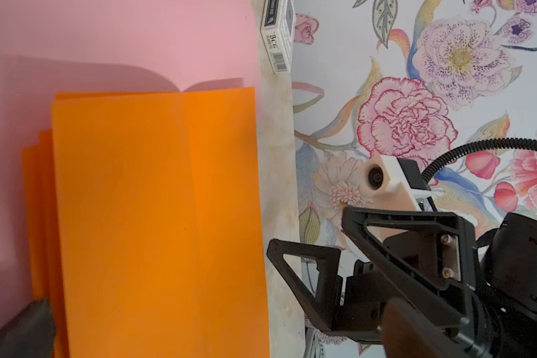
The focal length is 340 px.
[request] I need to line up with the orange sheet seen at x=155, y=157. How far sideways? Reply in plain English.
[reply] Relative to the jaws, the side-to-side position of the orange sheet seen at x=155, y=157 is 2.9 centimeters left.
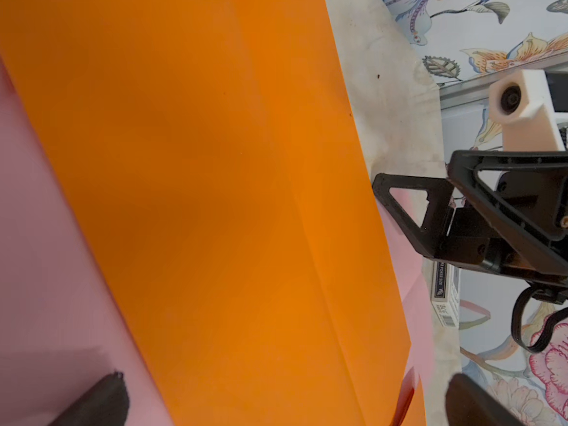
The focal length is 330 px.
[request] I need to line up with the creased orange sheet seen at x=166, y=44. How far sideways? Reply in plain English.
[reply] Relative to the jaws, the side-to-side position of the creased orange sheet seen at x=166, y=44 is 4.3 centimeters left.
